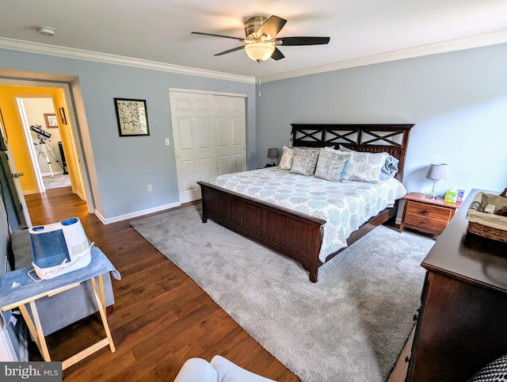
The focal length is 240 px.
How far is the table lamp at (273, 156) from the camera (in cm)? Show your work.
Edge pixels: (273, 147), (273, 165)
Real size ≈ 37.3 cm
Apparent size = 165 - 147 = 18 px
Distance from the camera = focal length · real size / apparent size = 240 · 37.3 / 18 = 497.3 cm
